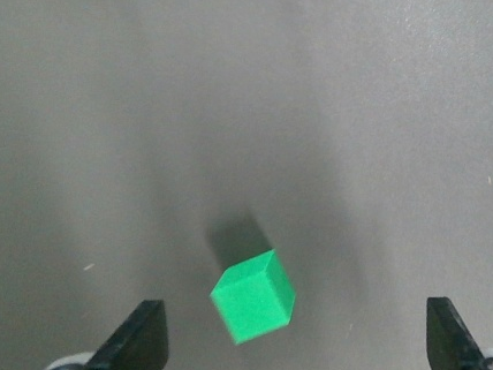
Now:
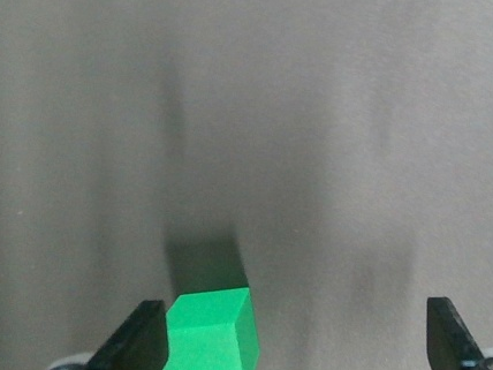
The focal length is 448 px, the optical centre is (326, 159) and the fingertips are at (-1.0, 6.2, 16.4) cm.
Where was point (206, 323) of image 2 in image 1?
[246, 276]
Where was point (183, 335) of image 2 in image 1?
[231, 288]
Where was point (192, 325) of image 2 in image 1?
[236, 280]
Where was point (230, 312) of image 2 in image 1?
[262, 265]
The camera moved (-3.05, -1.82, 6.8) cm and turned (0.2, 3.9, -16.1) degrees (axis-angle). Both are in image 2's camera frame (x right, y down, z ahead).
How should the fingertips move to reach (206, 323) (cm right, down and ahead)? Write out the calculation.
Match in image 1: (246, 276)
Lens distortion: small
Corrected for the turn = (246, 276) rotated by (-0.2, -3.9, 16.1) degrees = (184, 248)
Disparity in y = 248 - 323 = -75 px
Pixels from centre = 248 - 159 = 89 px
Depth = (focal length * move down - pixels from centre * move ahead) / disparity = (448 * (-1.82) - 89 * 6.8) / (-75) = (-815.36 - 605.2) / (-75) = -1420.56 / (-75) = 18.9 cm
Right of the camera = (x - centre x) * depth / focal length = (206 - 326) * 18.9 / 448 = -5.1 cm
Down from the camera = (y - centre y) * depth / focal length = (323 - 159) * 18.9 / 448 = 6.9 cm
From the fingertips = (right, down, depth) - fingertips = (-5.1, 6.9, 18.9) - (-1.0, 6.2, 16.4) = (-4.1, 0.7, 2.5) cm
If I closed now, would that point be between the fingertips? no
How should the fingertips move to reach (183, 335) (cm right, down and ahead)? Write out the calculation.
Match in image 1: (231, 288)
Lens distortion: small
Corrected for the turn = (231, 288) rotated by (-0.2, -3.9, 16.1) degrees = (166, 256)
Disparity in y = 256 - 335 = -79 px
Pixels from centre = 256 - 159 = 97 px
Depth = (focal length * move down - pixels from centre * move ahead) / disparity = (448 * (-1.82) - 97 * 6.8) / (-79) = (-815.36 - 659.6) / (-79) = -1474.96 / (-79) = 18.7 cm
Right of the camera = (x - centre x) * depth / focal length = (183 - 326) * 18.7 / 448 = -6.0 cm
Down from the camera = (y - centre y) * depth / focal length = (335 - 159) * 18.7 / 448 = 7.3 cm
From the fingertips = (right, down, depth) - fingertips = (-6.0, 7.3, 18.7) - (-1.0, 6.2, 16.4) = (-5.0, 1.1, 2.3) cm
If I closed now, would that point be between the fingertips? no
